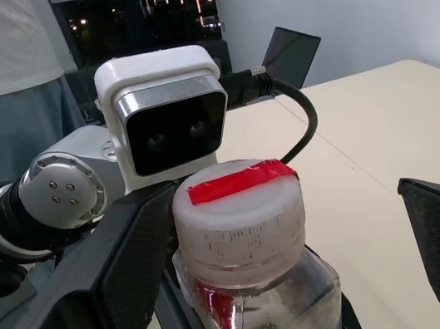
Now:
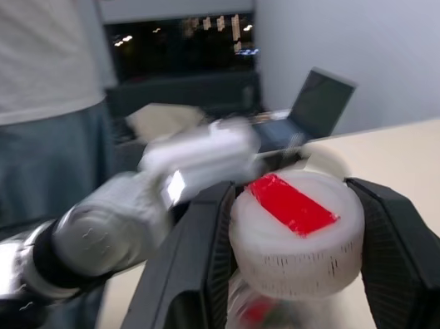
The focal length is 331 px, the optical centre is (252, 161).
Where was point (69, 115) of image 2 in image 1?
[27, 92]
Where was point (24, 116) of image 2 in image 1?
out of view
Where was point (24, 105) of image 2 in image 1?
out of view
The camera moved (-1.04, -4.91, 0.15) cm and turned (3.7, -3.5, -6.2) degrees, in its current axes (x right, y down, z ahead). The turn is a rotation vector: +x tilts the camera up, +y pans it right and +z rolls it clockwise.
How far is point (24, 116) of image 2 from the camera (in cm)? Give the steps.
Match in image 1: out of view, so can't triangulate
Estimated depth ≈ 69.8 cm
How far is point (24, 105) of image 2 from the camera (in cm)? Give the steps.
Match in image 1: out of view, so can't triangulate
Estimated depth ≈ 69.6 cm
